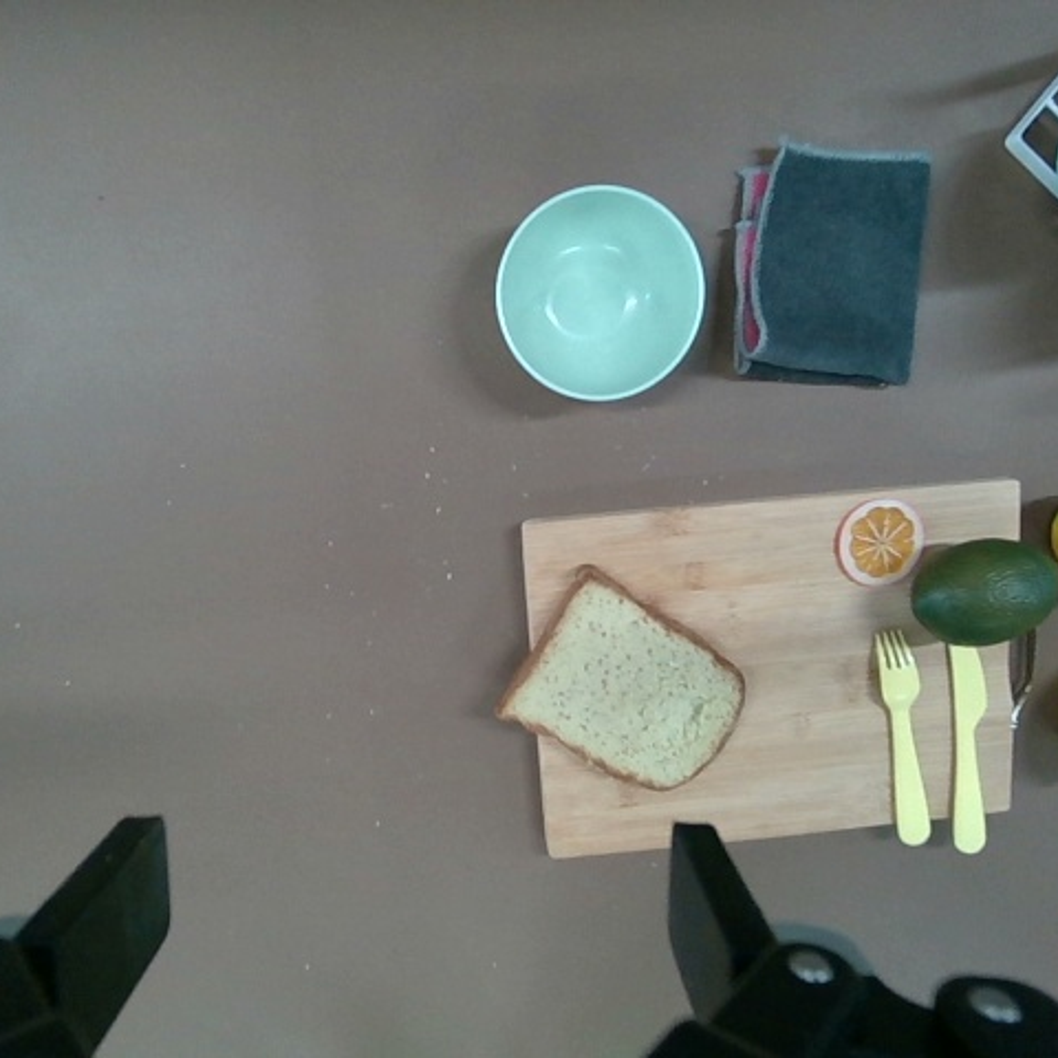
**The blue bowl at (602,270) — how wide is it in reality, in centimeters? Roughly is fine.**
12 cm

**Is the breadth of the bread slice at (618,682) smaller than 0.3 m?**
yes

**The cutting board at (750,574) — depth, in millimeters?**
561 mm

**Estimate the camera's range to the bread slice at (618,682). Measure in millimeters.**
552 mm

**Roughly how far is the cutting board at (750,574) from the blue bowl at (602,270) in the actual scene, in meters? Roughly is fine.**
0.22 m

